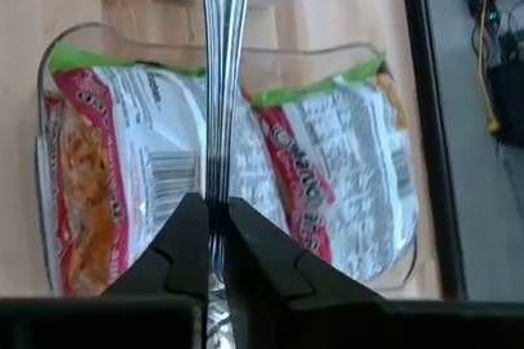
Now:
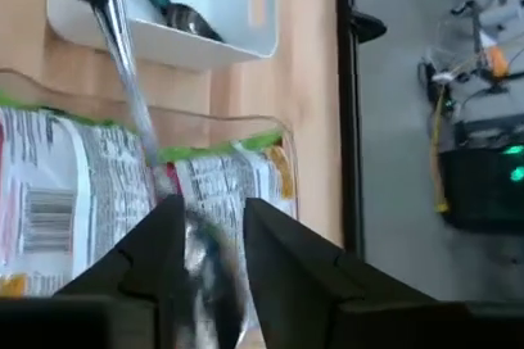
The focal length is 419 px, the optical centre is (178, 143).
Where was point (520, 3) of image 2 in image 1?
out of view
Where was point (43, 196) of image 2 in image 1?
[162, 161]
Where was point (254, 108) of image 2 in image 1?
[323, 41]
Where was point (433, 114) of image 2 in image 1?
[477, 29]
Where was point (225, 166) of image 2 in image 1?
[336, 102]
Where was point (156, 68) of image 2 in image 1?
hidden
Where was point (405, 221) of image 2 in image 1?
[455, 145]
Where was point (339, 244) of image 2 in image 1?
[424, 175]
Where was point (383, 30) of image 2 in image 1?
out of view
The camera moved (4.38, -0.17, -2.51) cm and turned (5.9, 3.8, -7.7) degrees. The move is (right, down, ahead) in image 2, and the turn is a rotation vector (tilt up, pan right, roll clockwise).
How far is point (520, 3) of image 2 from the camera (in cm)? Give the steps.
Match in image 1: out of view, so can't triangulate
Estimated depth ≈ 336.1 cm
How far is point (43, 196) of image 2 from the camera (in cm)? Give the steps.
Match in image 1: (162, 161)
Lens distortion: small
With the camera's turn undone = (162, 161) rotated by (-5.9, -3.8, 7.7) degrees = (129, 200)
Parallax in x = 129 − 43 = 86 px
Pixels from centre = 129 − 178 = -49 px
Depth = (focal length × move right − pixels from centre × move ahead) ÷ parallax = (419 × 4.38 − (-49) × (-2.51)) ÷ 86 = (1835.22 − 122.99) ÷ 86 = 1712.23 ÷ 86 = 19.9 cm
